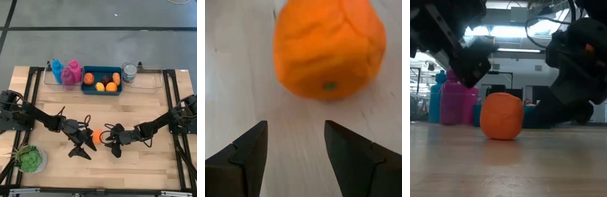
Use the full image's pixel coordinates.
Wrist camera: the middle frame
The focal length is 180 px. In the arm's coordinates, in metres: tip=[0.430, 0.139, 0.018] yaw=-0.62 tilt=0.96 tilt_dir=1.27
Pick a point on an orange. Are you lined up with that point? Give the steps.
Orange: at (329, 48)
Where the gripper would land if lowered vertically: (312, 140)
Offset right in the image ≈ 0.028 m
Offset up in the image ≈ 0.028 m
Image right, in the arm's axes = (cos(yaw), sin(yaw)) = (cos(-0.62), sin(-0.62)) = (0.814, -0.581)
Image up, in the arm's axes = (-sin(yaw), cos(yaw)) = (0.581, 0.814)
Move = offset right × image right + offset up × image up = 0.028 × (0.814, -0.581) + 0.028 × (0.581, 0.814) = (0.039, 0.007) m
New position = tip + move = (0.430, 0.139) + (0.039, 0.007) = (0.469, 0.146) m
Length of the move = √(0.039² + 0.007²) = 0.040 m
Lined up (within 0.02 m)? 0.040 ≥ 0.02, so no
